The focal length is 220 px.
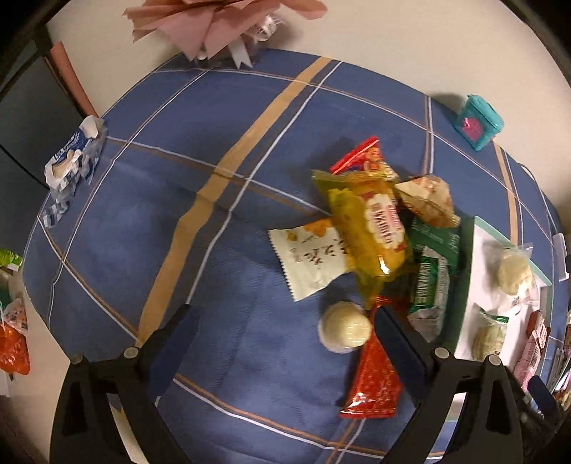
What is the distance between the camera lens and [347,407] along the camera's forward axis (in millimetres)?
147

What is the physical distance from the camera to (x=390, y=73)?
1.012ft

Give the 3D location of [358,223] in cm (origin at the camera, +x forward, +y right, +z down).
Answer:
(15.1, 5.3, -1.6)

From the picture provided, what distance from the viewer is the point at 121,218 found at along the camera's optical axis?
8.42 inches

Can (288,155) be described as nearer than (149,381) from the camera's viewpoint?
No

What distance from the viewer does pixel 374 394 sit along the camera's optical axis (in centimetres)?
14.8

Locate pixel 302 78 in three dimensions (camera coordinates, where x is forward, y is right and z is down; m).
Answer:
(0.298, 0.032, -0.288)

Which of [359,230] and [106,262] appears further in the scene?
[106,262]

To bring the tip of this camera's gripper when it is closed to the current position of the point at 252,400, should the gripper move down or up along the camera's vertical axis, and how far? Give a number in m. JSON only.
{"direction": "down", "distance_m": 0.102}

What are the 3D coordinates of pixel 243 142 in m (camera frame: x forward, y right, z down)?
(0.244, -0.050, -0.125)

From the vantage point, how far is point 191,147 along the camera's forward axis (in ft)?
0.802

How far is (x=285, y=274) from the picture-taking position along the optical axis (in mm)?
194

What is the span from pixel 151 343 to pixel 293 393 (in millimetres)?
142

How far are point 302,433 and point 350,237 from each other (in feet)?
0.604

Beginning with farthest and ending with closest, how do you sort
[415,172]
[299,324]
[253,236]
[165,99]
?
[165,99], [415,172], [253,236], [299,324]

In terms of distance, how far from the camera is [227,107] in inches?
10.63

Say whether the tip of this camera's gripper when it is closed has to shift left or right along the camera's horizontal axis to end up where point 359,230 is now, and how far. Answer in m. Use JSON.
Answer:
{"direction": "right", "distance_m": 0.054}

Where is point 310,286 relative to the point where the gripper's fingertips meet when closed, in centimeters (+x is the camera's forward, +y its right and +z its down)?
(5.2, 2.2, 0.0)

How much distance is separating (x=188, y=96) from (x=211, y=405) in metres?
0.438

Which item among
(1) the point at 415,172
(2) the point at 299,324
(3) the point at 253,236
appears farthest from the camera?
(1) the point at 415,172

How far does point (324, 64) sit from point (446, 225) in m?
0.383

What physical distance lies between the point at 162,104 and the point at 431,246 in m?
0.453

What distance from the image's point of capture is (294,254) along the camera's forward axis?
0.620ft

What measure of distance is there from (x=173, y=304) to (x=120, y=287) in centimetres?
7.4

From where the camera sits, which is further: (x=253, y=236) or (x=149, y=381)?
(x=253, y=236)

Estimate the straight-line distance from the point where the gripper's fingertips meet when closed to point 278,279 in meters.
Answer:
0.062

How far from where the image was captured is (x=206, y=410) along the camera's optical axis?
0.151m
